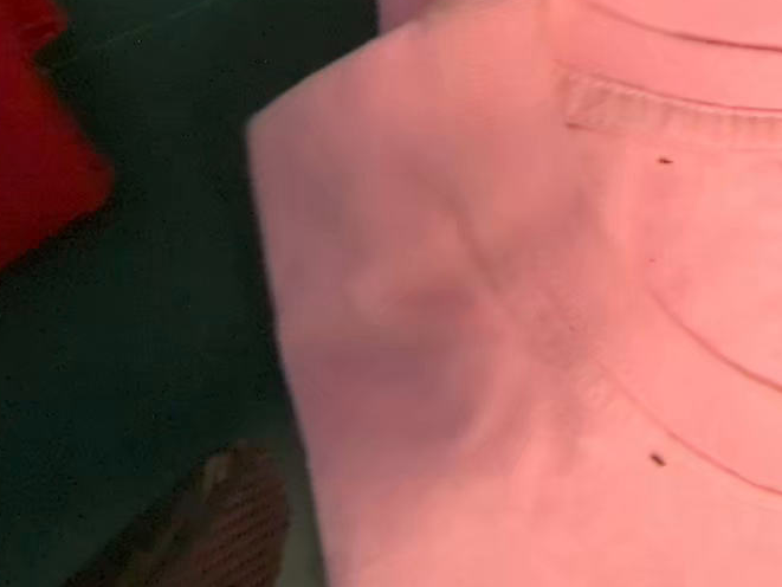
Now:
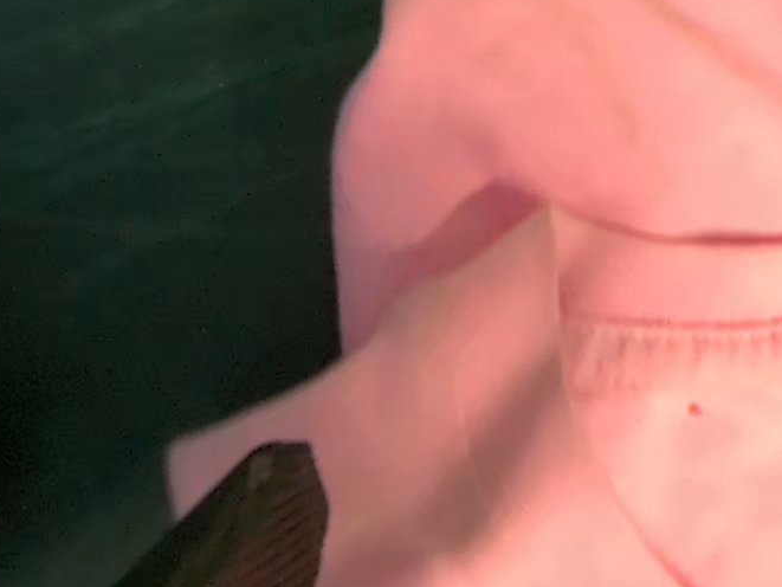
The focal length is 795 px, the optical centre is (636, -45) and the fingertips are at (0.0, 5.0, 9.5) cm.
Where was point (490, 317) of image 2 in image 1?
[495, 36]
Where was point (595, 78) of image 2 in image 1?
out of view
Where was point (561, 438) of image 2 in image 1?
[550, 156]
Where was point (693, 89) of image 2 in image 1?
out of view
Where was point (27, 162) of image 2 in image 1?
out of view
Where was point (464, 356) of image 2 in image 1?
[473, 57]
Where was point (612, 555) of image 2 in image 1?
[593, 260]
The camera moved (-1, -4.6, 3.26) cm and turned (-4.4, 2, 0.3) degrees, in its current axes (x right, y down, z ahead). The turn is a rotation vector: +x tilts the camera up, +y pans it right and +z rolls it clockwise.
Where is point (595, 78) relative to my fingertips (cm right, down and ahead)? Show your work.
Match in image 1: out of view, so can't triangulate
Estimated depth ≈ 15.0 cm
Right of the camera = (x − centre x) × depth ÷ focal length = (595 − 636) × 15.0 ÷ 795 = -0.8 cm
Down from the camera = (y − centre y) × depth ÷ focal length = (78 − (-45)) × 15.0 ÷ 795 = 2.3 cm
From the fingertips = (right, down, depth) − fingertips = (-0.8, 2.3, 15.0) − (0.0, 5.0, 9.5) = (-0.8, -2.7, 5.5) cm
If I closed now, would that point be between the fingertips? no
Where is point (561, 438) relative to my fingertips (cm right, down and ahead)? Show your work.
Match in image 1: (550, 156)
Lens distortion: small
Corrected for the turn = (550, 156) rotated by (4.4, -2, -0.3) degrees = (524, 93)
Shift in y = 93 − 438 = -345 px
Pixels from centre = 93 − (-45) = 138 px
Depth = (focal length × move down − pixels from centre × move ahead) ÷ shift = (795 × (-4.6) − 138 × 3.26) ÷ (-345) = (-3657 − 449.88) ÷ (-345) = -4106.88 ÷ (-345) = 11.9 cm
Right of the camera ≈ -1.1 cm
Down from the camera ≈ 6.8 cm
From the fingertips = (right, down, depth) − fingertips = (-1.1, 6.8, 11.9) − (0.0, 5.0, 9.5) = (-1.1, 1.8, 2.4) cm
If I closed now, would that point be between the fingertips? no
